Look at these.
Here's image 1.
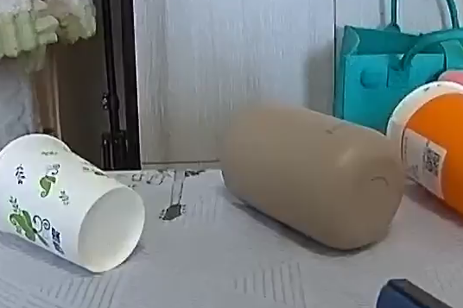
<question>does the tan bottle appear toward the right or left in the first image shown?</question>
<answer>right</answer>
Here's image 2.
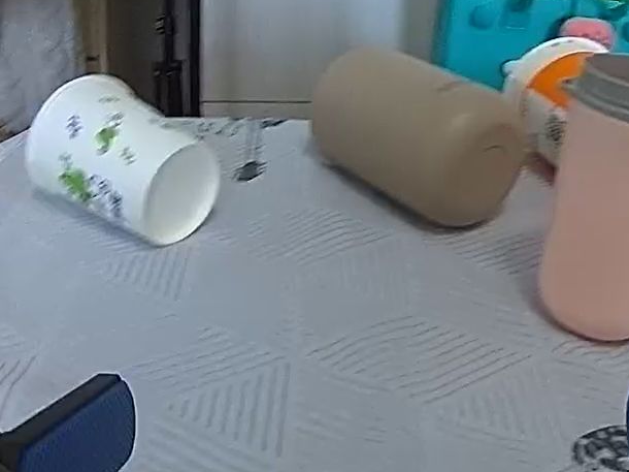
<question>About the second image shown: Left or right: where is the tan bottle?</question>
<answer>right</answer>
